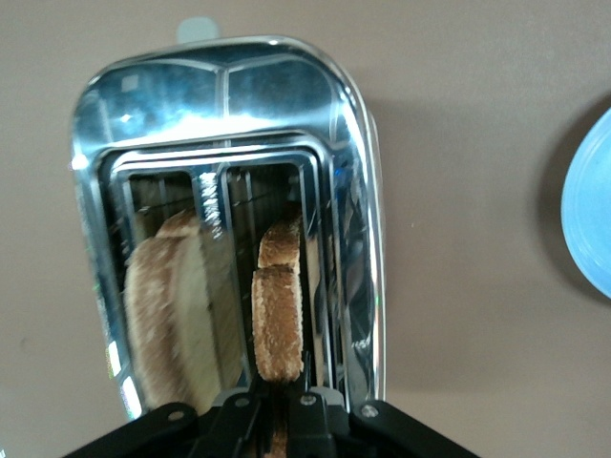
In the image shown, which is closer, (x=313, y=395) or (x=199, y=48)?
(x=313, y=395)

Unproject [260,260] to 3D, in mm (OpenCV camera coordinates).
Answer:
(-21, 12, 164)

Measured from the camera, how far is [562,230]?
0.961 feet

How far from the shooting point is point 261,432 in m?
0.12

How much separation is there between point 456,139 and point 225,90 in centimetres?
22.8

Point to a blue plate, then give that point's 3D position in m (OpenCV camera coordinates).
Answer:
(592, 210), at (0.230, -0.018, 0.297)

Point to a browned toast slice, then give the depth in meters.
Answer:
[278,320], 0.145 meters

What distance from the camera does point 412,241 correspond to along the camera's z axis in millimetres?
343

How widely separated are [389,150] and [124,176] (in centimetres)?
22.5

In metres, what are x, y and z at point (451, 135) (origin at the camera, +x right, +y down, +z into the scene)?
(0.123, -0.084, 0.317)

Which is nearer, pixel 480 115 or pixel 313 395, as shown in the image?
pixel 313 395

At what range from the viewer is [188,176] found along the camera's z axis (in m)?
0.18

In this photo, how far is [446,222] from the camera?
33.3 cm

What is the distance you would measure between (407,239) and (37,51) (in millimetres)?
412

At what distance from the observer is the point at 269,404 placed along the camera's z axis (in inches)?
5.14

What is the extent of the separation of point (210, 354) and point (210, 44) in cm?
14.2

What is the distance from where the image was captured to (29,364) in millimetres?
467

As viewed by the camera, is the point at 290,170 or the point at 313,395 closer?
the point at 313,395

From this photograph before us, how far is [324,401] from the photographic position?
0.12 meters
